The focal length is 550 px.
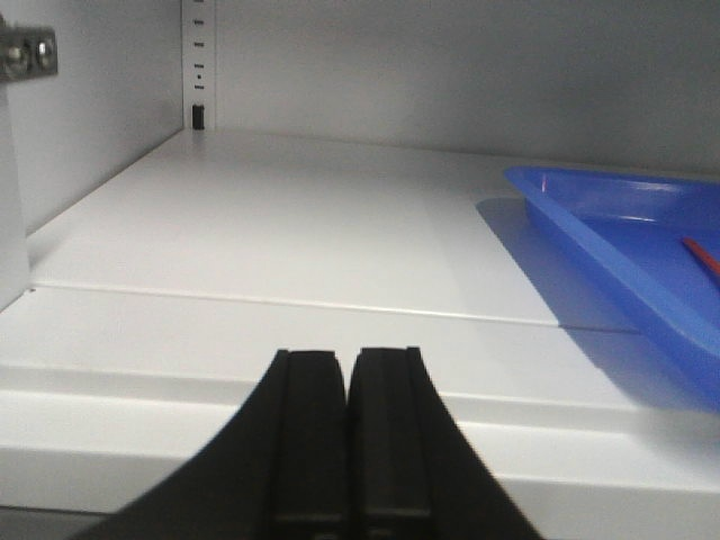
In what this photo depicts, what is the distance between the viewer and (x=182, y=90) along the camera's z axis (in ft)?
1.75

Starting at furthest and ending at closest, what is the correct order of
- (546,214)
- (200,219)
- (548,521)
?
(200,219) > (546,214) > (548,521)

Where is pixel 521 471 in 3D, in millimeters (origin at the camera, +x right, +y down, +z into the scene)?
(50, 65, 162)

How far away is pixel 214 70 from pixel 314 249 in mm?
313

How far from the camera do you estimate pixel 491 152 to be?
56.6cm

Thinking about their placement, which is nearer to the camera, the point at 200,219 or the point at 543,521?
the point at 543,521

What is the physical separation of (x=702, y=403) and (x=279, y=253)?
18.6 centimetres

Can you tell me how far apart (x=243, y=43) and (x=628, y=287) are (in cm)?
43.2

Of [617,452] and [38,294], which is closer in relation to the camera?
[617,452]

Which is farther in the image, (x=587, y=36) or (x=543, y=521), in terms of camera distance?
(x=587, y=36)

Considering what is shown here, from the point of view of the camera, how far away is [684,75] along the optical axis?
54.2 cm

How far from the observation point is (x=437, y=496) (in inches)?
2.84

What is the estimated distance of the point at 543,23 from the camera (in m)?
0.52

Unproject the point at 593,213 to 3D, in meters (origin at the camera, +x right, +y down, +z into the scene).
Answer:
(0.163, -0.022, 0.372)

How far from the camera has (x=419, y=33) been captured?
0.53 meters

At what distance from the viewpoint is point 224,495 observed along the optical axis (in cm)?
6.9

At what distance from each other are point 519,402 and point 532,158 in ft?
1.38

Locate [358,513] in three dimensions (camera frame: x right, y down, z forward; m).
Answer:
(0.001, 0.035, 0.072)

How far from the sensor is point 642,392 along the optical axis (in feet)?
0.64

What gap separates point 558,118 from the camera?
555 mm

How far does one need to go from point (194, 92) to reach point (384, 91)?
0.18 meters

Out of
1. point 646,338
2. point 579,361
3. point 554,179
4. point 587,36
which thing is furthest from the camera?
point 587,36

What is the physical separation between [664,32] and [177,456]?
0.57 meters
